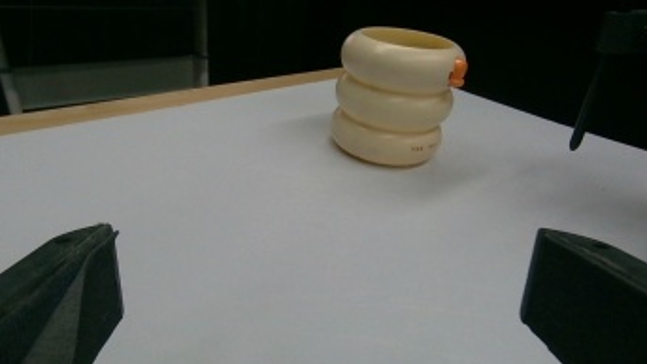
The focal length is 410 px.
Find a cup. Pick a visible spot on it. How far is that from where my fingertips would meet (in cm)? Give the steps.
Where the fingertips would meet: pixel (314, 248), depth: about 11.4 cm
Cup: pixel (404, 65), depth: about 30.8 cm
Forward = object depth - fingertip depth = 30.8 - 11.4 = 19.4 cm
Right of the fingertips: about 8.5 cm
Down from the fingertips: about -12.6 cm
Total distance = sqrt(forward^2 + right^2 + down^2) = sqrt(19.4^2 + 8.5^2 + (-12.6)^2) = 24.6 cm
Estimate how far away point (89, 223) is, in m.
0.262
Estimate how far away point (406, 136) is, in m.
0.344
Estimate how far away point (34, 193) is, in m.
0.284
